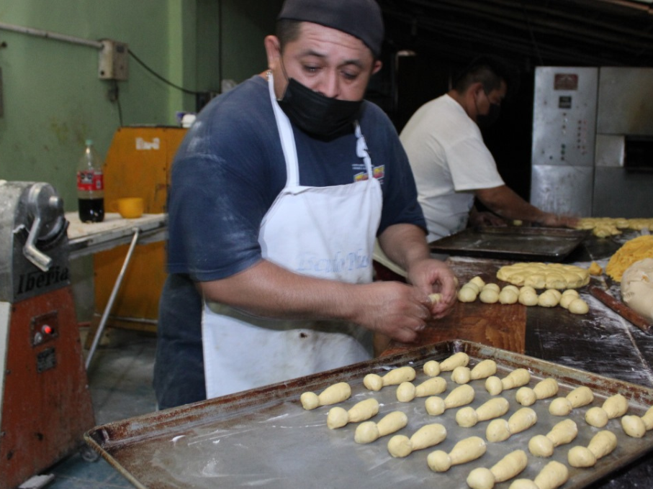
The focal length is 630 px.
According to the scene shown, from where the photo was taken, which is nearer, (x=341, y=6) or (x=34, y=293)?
(x=341, y=6)

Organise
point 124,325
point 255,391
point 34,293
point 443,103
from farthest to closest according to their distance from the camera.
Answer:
point 124,325 → point 443,103 → point 34,293 → point 255,391

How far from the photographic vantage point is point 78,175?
136 inches

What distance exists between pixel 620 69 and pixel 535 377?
16.0 feet

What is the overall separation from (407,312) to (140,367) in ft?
11.0

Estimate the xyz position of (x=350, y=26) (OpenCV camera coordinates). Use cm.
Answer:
(6, -56, 162)

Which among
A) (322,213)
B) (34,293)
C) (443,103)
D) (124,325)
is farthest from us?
(124,325)

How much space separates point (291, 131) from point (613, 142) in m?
4.74

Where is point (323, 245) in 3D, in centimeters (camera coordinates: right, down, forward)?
(-1, 0, 185)

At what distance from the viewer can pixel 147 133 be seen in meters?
4.91

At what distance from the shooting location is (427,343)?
6.01 ft

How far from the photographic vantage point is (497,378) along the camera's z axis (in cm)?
147

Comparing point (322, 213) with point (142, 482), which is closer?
point (142, 482)

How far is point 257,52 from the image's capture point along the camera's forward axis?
7.52m

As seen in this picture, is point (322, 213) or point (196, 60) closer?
point (322, 213)

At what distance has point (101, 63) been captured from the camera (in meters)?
4.96

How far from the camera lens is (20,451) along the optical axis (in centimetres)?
273

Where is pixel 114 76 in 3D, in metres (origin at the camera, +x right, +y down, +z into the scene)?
(-1.65, -1.32, 5.01)

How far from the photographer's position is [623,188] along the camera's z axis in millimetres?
5615

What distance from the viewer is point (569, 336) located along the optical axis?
191cm

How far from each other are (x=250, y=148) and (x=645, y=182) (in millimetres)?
4970

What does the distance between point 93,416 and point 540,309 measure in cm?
222

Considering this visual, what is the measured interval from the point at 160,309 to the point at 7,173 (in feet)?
8.98
